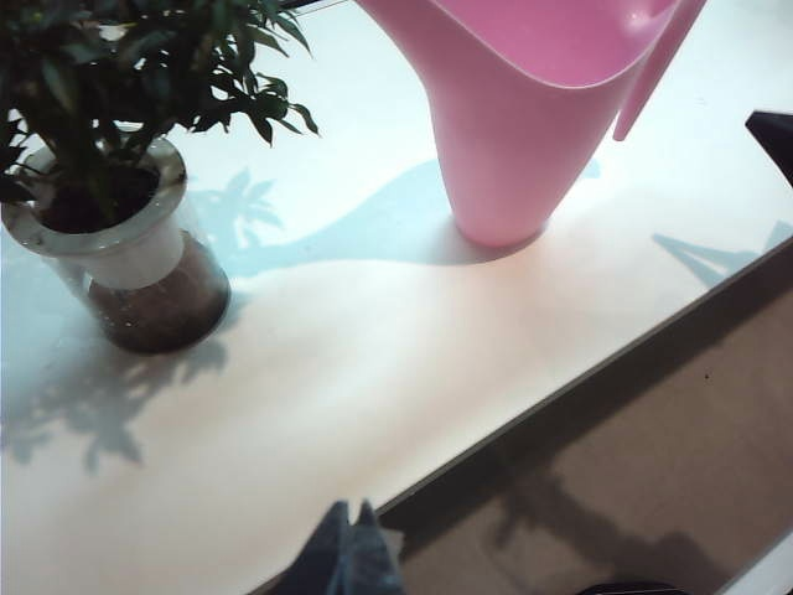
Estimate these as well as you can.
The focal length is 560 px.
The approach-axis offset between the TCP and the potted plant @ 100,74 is 24 centimetres.
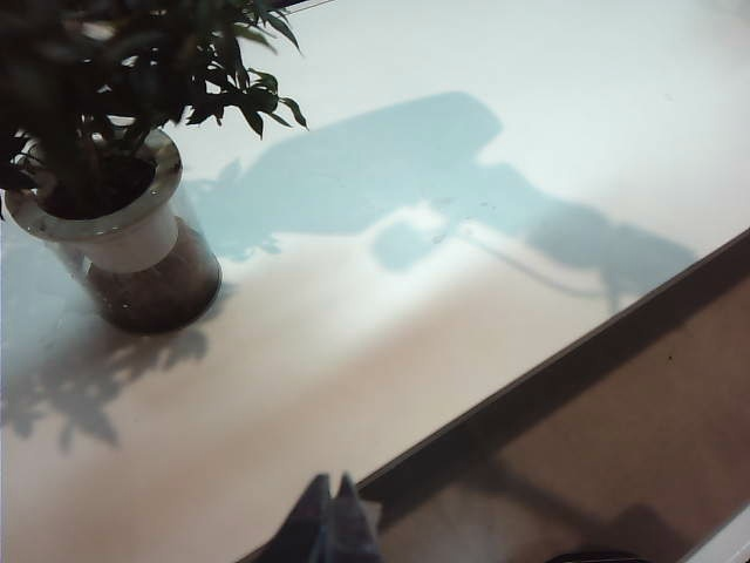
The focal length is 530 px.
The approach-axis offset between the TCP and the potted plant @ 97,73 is 24 centimetres.
